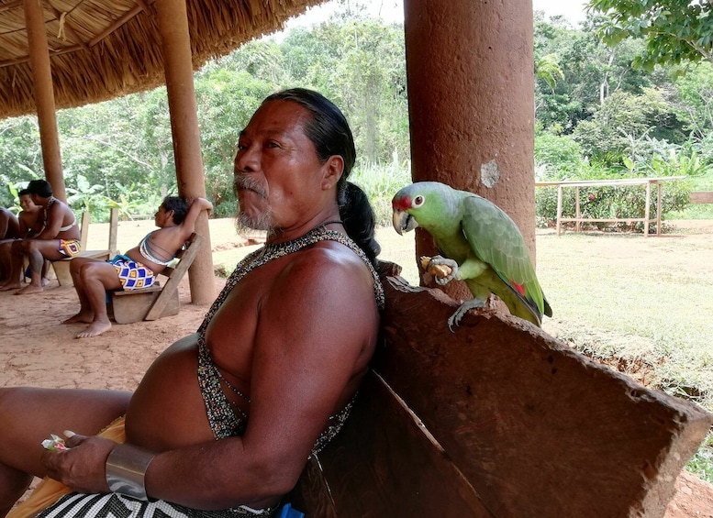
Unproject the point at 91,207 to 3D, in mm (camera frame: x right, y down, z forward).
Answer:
(-9480, -1837, 17906)

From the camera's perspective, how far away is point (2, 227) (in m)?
7.66

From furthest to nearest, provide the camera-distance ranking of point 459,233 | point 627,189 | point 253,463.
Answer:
point 627,189 > point 459,233 > point 253,463

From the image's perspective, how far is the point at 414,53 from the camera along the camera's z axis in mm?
1612

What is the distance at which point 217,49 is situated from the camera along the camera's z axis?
22.4 feet

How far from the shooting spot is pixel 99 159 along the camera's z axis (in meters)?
19.2

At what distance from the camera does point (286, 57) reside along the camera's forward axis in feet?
68.8

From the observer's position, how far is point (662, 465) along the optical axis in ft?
1.80

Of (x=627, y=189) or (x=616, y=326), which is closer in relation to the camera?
(x=616, y=326)

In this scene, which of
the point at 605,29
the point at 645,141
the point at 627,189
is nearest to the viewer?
the point at 605,29

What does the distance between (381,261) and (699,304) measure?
17.1 feet

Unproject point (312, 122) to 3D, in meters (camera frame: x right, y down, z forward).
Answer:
(-0.12, -0.38, 1.38)

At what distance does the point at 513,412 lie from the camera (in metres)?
0.76

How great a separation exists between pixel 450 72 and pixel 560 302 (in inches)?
191

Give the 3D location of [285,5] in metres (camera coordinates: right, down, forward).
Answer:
(-0.83, -3.00, 5.91)

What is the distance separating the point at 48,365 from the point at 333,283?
3576mm

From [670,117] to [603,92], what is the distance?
3.13 m

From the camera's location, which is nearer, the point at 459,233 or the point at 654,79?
the point at 459,233

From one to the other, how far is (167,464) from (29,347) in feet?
12.6

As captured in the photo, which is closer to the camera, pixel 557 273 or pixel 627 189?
pixel 557 273

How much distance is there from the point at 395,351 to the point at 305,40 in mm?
24458

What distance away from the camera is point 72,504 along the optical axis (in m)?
1.17

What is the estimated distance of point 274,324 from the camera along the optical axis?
3.52 feet
